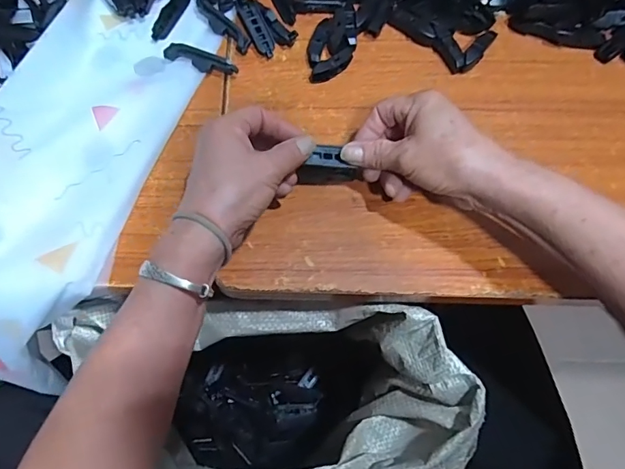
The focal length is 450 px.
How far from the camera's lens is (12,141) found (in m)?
0.37

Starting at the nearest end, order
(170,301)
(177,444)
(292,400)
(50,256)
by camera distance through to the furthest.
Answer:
(170,301) < (50,256) < (177,444) < (292,400)

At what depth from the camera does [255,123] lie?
35.0 centimetres

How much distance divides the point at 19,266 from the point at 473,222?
385 mm

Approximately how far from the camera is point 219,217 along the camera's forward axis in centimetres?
29.4

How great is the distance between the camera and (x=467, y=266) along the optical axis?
392 mm

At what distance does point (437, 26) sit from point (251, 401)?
0.53m

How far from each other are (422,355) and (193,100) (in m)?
0.32

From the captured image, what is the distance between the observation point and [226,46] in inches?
17.78

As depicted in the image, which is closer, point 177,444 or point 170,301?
point 170,301

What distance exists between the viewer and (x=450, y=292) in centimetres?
38.7

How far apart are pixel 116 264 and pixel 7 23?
28.8 cm

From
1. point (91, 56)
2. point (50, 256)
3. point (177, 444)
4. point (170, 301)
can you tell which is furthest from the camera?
point (177, 444)

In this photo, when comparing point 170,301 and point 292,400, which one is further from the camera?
point 292,400

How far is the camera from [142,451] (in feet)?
0.86

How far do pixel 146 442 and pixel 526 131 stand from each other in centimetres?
41.1

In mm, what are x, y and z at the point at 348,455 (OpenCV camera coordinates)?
(32, 208, 435)

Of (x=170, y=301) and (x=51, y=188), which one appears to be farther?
(x=51, y=188)

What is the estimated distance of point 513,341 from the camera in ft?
1.77

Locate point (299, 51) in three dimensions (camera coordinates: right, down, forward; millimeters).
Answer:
(-15, -186, 458)

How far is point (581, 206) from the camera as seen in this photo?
303 mm

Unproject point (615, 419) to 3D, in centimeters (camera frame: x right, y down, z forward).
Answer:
(57.4, 35.5, 93.3)

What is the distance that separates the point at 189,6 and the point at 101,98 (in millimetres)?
144
